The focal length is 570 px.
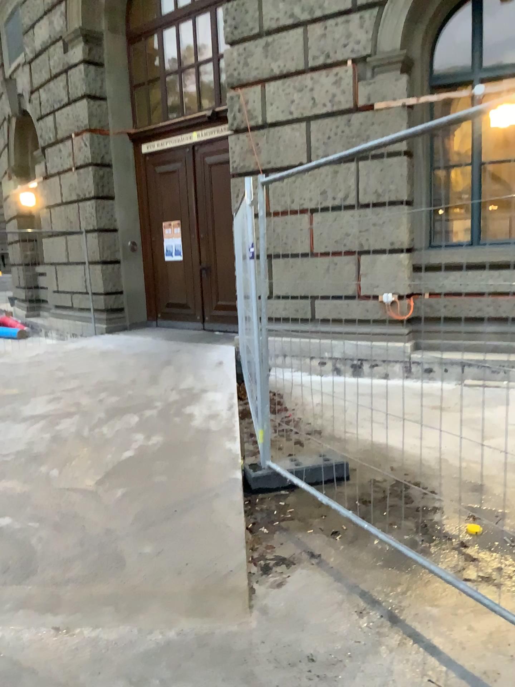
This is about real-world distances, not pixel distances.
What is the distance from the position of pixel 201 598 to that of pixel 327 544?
0.78 metres

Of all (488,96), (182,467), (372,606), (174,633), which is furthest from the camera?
(182,467)

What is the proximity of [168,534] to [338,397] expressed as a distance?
114 cm

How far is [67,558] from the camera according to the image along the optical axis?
2.77 m

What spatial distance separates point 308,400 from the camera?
10.5 feet

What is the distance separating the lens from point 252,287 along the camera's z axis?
3609 millimetres

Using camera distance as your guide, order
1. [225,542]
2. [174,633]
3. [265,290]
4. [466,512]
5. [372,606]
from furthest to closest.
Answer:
[265,290], [466,512], [225,542], [372,606], [174,633]

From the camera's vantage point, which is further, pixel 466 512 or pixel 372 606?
pixel 466 512

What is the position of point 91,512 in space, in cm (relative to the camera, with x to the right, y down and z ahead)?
(-93, 100, 321)

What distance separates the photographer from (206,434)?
4.39 m

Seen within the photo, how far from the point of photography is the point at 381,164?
2.46m

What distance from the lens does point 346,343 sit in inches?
113

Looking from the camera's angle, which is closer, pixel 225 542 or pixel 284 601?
pixel 284 601

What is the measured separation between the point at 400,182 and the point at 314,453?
1921 millimetres

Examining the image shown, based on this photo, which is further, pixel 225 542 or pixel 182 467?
pixel 182 467

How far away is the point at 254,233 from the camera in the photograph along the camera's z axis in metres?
3.54

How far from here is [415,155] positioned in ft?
7.51

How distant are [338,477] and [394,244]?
4.68 feet

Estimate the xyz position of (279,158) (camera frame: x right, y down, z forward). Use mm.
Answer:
(130, -1019, 3268)

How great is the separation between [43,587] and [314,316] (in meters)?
1.84

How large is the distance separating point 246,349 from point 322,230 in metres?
1.10

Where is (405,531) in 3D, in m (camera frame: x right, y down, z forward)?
(0.73, 0.96, 2.80)

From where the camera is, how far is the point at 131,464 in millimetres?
3869
